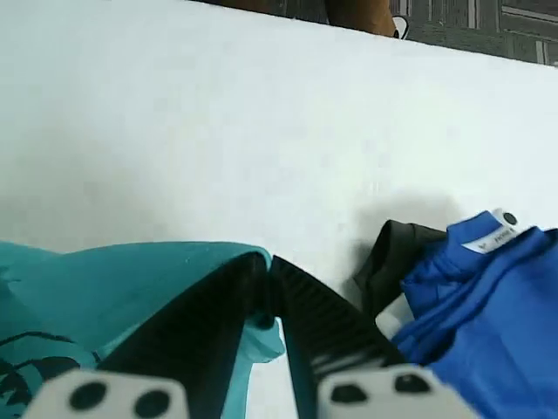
Q1. Which sits in front relative to the camera, the spot at pixel (197, 212) or the blue shirt at pixel (487, 298)?
Options: the blue shirt at pixel (487, 298) | the spot at pixel (197, 212)
A1. the blue shirt at pixel (487, 298)

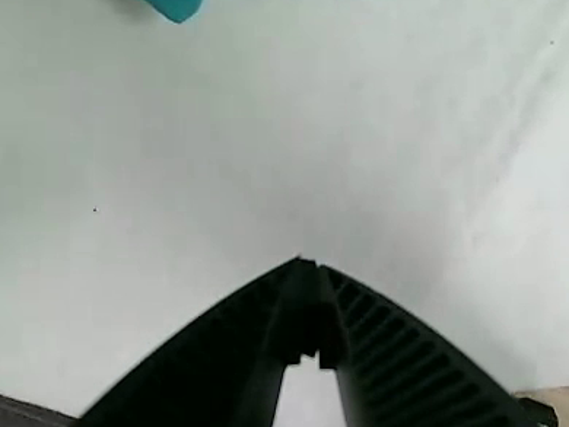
Q2. Which sits in front relative to the camera, the spot at pixel (555, 32) or the spot at pixel (482, 384)?
Options: the spot at pixel (555, 32) | the spot at pixel (482, 384)
A2. the spot at pixel (482, 384)

